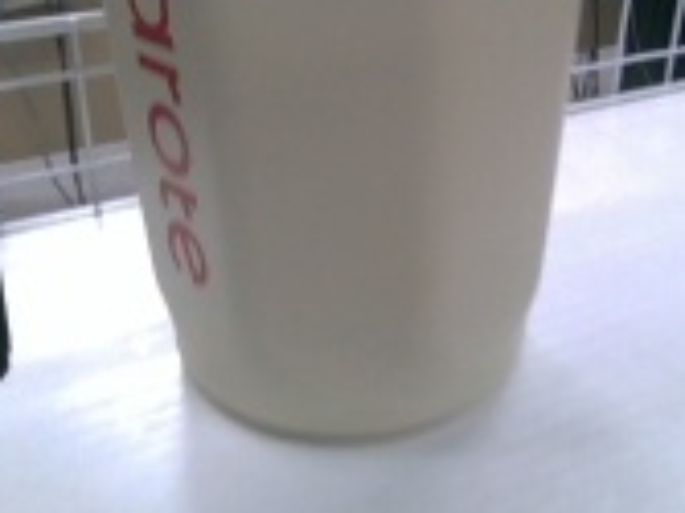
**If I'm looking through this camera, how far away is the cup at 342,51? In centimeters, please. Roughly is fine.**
The depth is 12cm.

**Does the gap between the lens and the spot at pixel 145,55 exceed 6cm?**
Yep.

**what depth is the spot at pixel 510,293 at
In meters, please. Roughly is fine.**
I'd estimate 0.16m.

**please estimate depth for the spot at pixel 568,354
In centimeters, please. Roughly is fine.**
Its depth is about 19cm.

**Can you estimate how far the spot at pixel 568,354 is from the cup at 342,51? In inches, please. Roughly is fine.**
roughly 4in

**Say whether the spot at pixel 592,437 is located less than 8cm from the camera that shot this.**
Nope.

